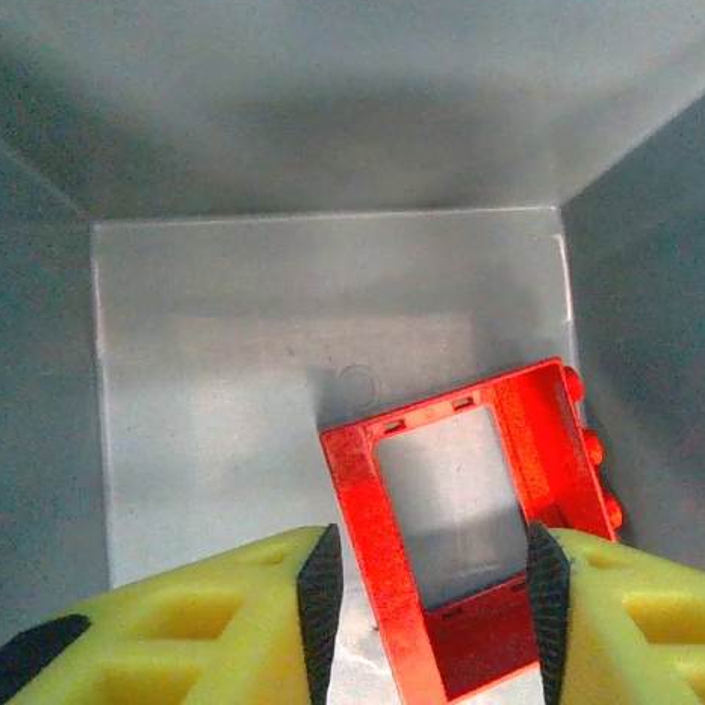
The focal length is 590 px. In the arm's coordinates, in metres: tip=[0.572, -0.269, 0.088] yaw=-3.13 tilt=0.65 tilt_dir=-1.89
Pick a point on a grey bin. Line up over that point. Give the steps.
Grey bin: pixel (247, 342)
Where the gripper would land: (400, 523)
Error right in the image ≈ -0.036 m
Error up in the image ≈ 0.041 m
Image right, in the arm's axes = (cos(yaw), sin(yaw)) = (cos(-3.13), sin(-3.13)) = (-1.000, -0.012)
Image up, in the arm's axes = (-sin(yaw), cos(yaw)) = (0.012, -1.000)
Move = error right · image right + error up · image up = -0.036 · (-1.000, -0.012) + 0.041 · (0.012, -1.000) = (0.036, -0.041) m
Goal = tip + move = (0.572, -0.269) + (0.036, -0.041) = (0.608, -0.310) m
Length of the move = √(0.036² + (-0.041)²) = 0.055 m
Lined up before the move (within 0.02 m)? 0.055 ≥ 0.02, so no
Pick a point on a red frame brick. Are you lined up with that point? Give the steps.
Red frame brick: pixel (368, 509)
Where the gripper would land: (400, 523)
Error right in the image ≈ -0.007 m
Error up in the image ≈ 0.003 m
Image right, in the arm's axes = (cos(yaw), sin(yaw)) = (cos(-3.13), sin(-3.13)) = (-1.000, -0.012)
Image up, in the arm's axes = (-sin(yaw), cos(yaw)) = (0.012, -1.000)
Move = error right · image right + error up · image up = -0.007 · (-1.000, -0.012) + 0.003 · (0.012, -1.000) = (0.007, -0.003) m
Goal = tip + move = (0.572, -0.269) + (0.007, -0.003) = (0.579, -0.272) m
Length of the move = √(0.007² + (-0.003)²) = 0.008 m
Lined up (within 0.02 m)? 0.008 < 0.02, so yes
